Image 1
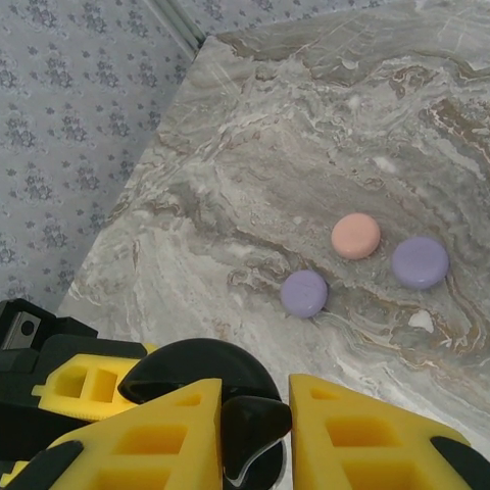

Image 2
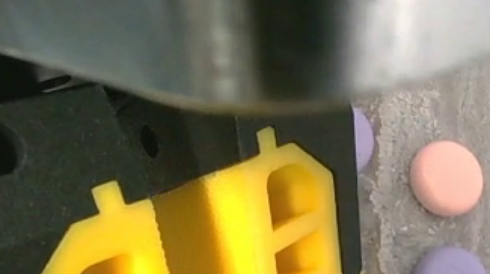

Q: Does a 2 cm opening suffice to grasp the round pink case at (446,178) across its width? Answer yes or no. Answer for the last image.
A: no
